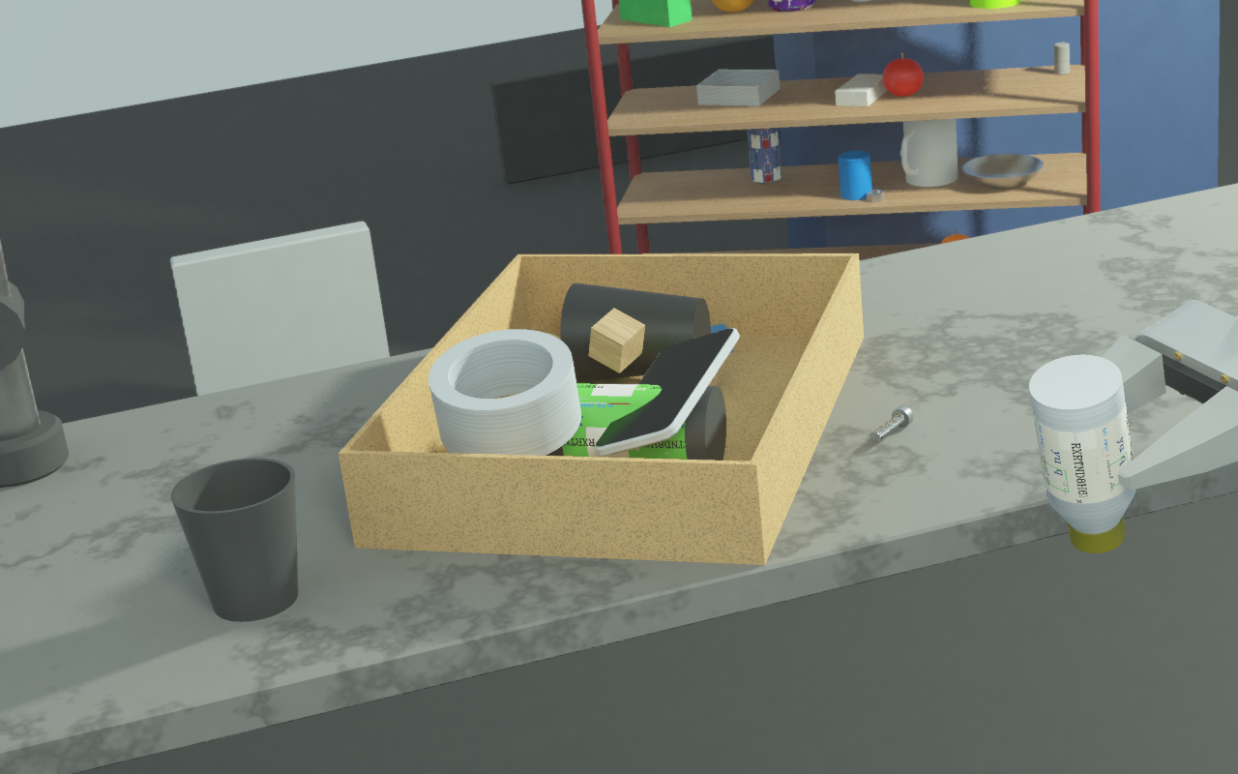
Taking depth into account, what's the distance between the surface at x=618, y=523 and the block at pixel x=616, y=340? [m]
Answer:
0.23
Estimate the distance between the camera and the bottle at pixel x=1083, y=447. [m]
Answer:
1.05
Give me the direct distance from the bottle at pixel x=1083, y=447 to the phone at pixel x=677, y=393. [m]
Answer:
0.46
What's the depth to the block at pixel x=616, y=340? [m]
Answer:
1.59
What's the distance from my viewpoint to the surface at x=501, y=458? [m]
Answer:
1.40
What is the direct line distance between the bolt at pixel x=897, y=420 and the surface at x=813, y=439? [m]
Answer:
0.07
